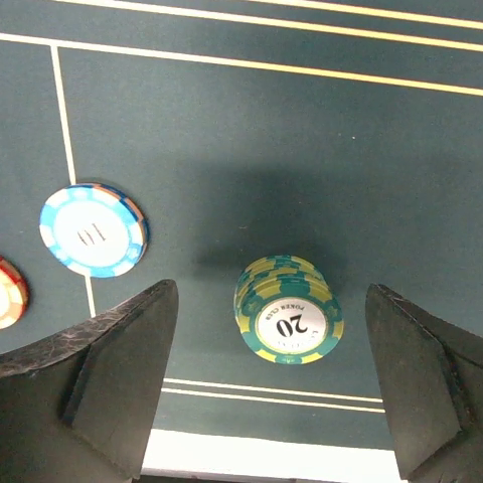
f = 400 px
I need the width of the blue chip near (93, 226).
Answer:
3.9 centimeters
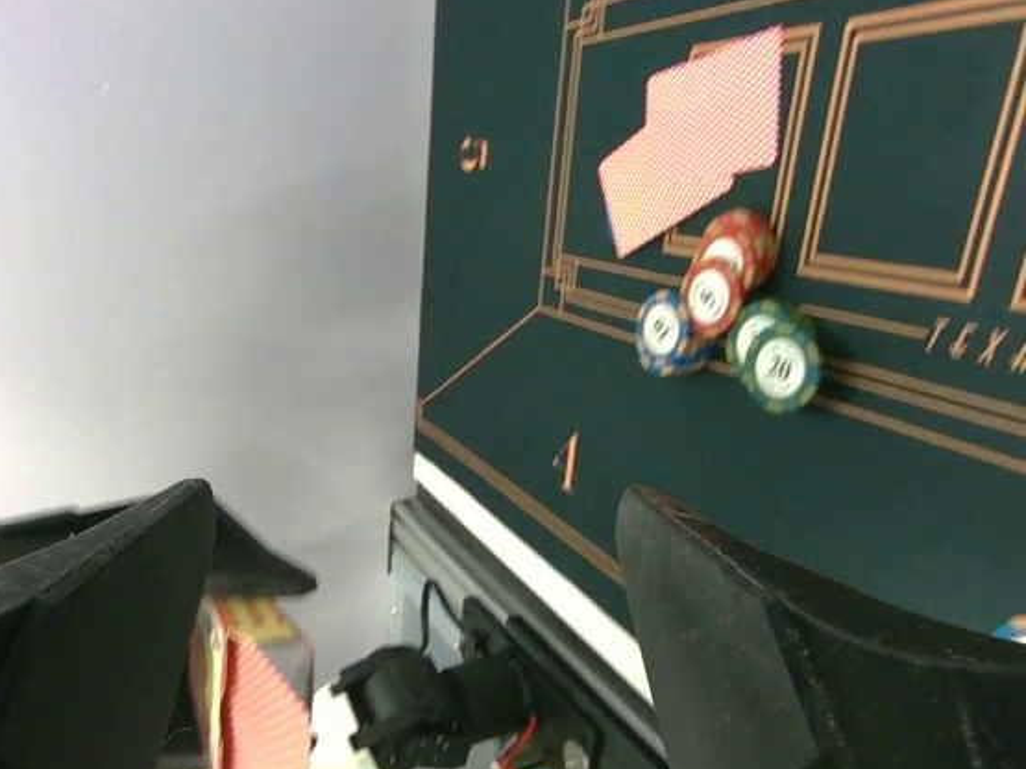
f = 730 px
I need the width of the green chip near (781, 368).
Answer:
3.7 centimeters
